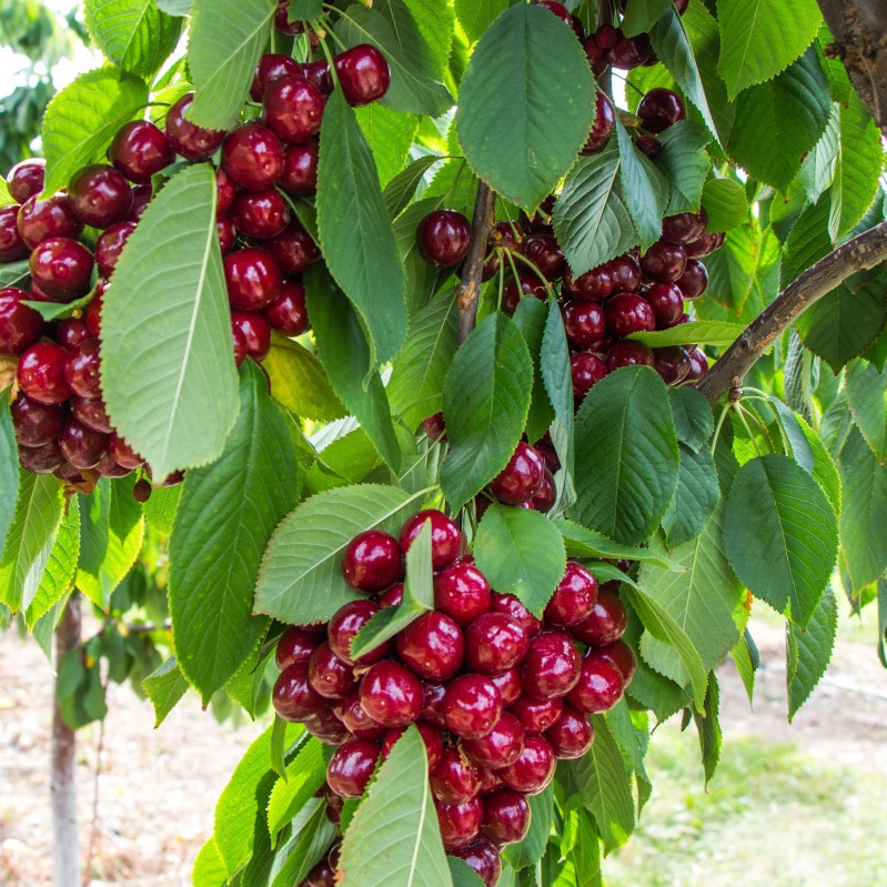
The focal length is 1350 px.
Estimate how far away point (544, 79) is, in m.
0.548
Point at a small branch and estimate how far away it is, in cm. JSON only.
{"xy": [804, 298], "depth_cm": 63.1}
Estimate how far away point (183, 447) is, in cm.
45.6
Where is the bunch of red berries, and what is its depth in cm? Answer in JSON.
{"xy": [456, 686], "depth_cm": 49.7}
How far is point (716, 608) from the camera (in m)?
0.618
